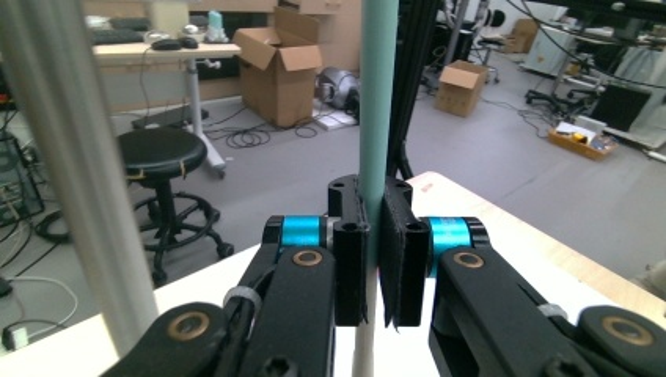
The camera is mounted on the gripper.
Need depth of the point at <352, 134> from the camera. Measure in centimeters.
234.5 centimeters
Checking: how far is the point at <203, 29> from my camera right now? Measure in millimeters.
1544 millimeters
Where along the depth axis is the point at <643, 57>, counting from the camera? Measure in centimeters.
284.5 centimeters
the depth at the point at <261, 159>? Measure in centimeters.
193.3 centimeters
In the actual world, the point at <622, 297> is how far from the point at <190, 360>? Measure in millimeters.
658 millimeters
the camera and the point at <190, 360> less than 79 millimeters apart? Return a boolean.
true
